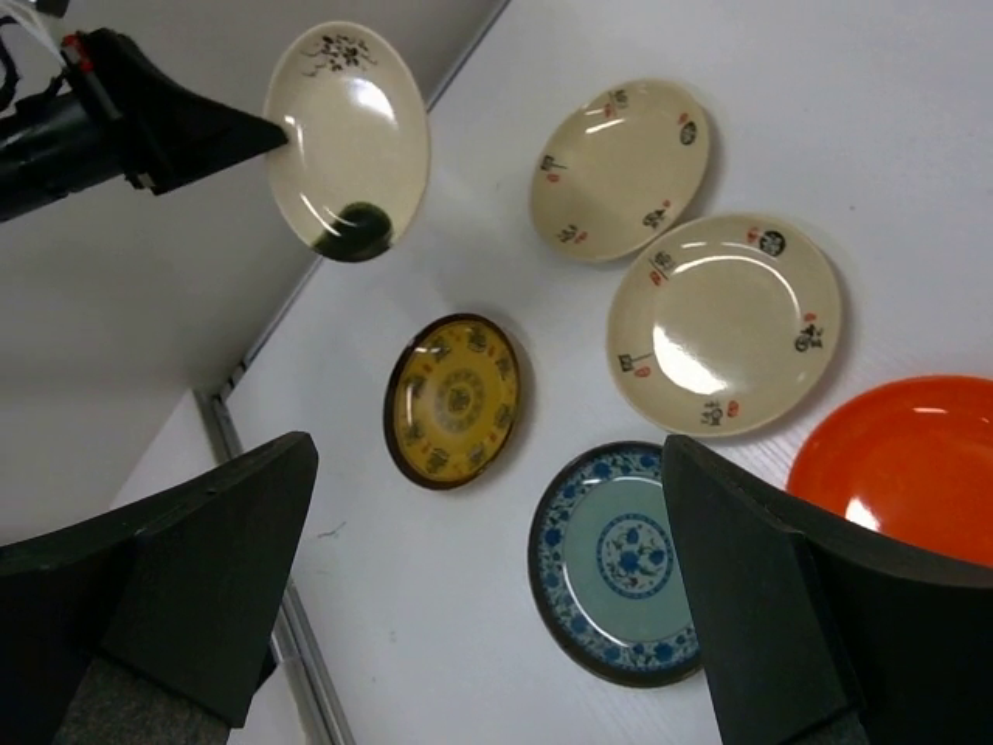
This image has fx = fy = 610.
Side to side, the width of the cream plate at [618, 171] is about 152 millimeters.
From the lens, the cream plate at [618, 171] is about 488 millimeters away.
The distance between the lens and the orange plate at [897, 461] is 327 millimeters.
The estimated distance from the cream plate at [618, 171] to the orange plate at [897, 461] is 291 millimeters.
